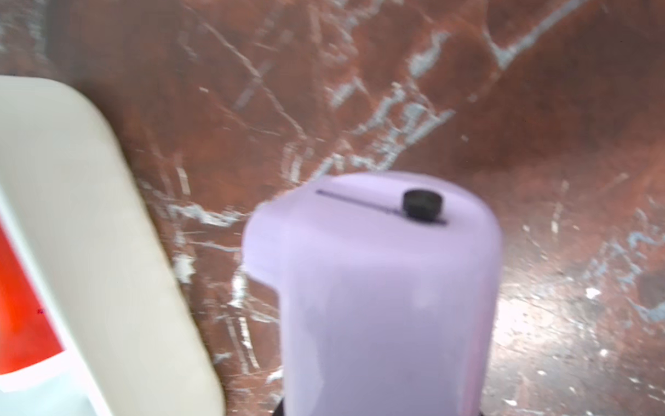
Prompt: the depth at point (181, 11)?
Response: ~0.176 meters

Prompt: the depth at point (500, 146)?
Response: ~0.132 meters

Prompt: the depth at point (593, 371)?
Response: ~0.142 meters

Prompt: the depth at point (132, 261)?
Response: ~0.203 meters

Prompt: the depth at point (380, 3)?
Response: ~0.136 meters

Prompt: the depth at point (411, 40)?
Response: ~0.135 meters

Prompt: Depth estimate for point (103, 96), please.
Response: ~0.213 meters

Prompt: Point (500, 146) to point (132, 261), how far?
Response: ~0.185 meters

